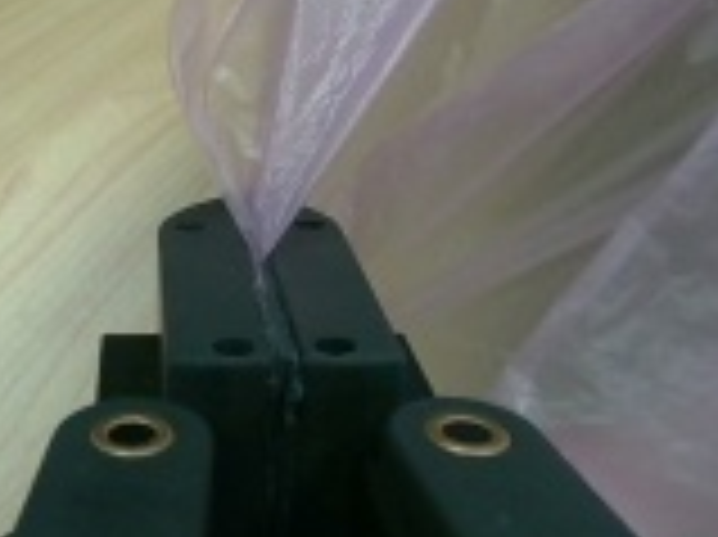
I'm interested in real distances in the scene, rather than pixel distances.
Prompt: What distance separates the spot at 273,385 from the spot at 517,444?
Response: 21 millimeters

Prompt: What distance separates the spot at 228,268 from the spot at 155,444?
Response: 30 millimeters

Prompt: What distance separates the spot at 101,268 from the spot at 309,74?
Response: 169 millimeters

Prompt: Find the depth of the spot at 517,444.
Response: 77 millimeters

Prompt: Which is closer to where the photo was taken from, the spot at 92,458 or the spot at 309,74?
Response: The spot at 92,458

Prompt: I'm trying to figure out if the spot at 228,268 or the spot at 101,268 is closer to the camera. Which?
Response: The spot at 228,268

